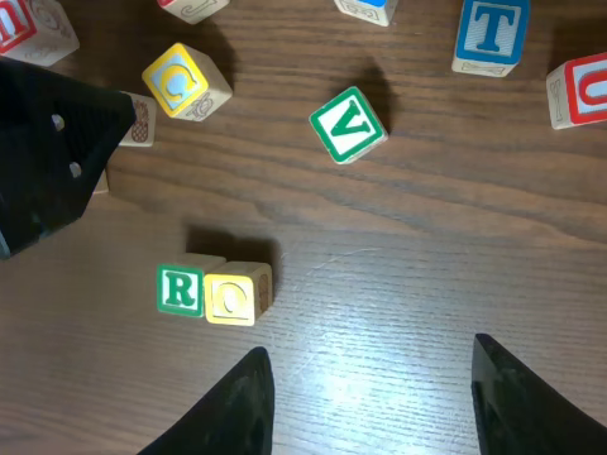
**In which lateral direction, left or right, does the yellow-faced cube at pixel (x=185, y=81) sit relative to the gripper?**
left

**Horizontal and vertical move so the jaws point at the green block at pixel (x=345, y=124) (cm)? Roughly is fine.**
1 cm left and 3 cm up

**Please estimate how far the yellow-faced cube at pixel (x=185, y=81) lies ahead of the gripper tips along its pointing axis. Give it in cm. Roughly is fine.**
roughly 16 cm

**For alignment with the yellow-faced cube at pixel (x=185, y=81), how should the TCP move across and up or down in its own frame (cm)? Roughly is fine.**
10 cm left and 5 cm up

